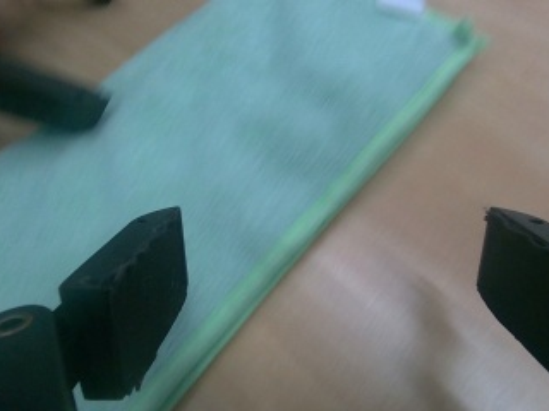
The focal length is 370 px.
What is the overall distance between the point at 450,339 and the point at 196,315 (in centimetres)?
8.1

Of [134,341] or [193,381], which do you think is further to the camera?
[193,381]

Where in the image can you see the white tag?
[404,9]

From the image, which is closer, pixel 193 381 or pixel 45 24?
pixel 193 381

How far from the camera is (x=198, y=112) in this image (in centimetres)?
16.6

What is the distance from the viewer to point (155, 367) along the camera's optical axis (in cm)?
11.8

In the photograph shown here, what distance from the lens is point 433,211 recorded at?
0.13 m

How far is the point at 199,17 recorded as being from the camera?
197 mm

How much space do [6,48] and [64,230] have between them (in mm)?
122

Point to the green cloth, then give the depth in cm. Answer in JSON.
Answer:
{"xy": [196, 144], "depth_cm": 15.8}

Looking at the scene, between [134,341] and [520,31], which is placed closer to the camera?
[134,341]

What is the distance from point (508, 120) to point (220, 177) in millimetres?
120

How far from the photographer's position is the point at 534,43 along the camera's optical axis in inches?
6.47

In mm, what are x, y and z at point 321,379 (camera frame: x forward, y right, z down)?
(111, 14, 52)

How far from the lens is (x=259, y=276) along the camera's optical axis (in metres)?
0.13

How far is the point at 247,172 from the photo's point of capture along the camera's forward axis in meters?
0.15

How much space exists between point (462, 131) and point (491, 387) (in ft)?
0.31

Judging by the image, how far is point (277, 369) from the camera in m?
0.11

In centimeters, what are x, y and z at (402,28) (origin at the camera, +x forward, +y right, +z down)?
(17.8, 6.3, -8.7)
